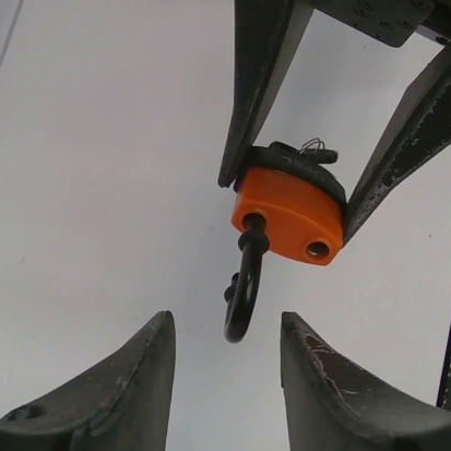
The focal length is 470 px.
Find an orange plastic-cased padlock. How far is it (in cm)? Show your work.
Pixel: (288, 190)
Endpoints: (239, 181), (340, 225)
Span in pixels = √((340 - 239)² + (225 - 181)²) = 110 px
True span ≈ 4.1 cm
Distance from the camera = focal length × true span / span in pixels = 470 × 4.1 / 110 = 17.5 cm
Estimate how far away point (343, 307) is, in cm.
45.4
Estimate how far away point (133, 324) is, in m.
0.540
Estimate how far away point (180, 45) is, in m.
0.608
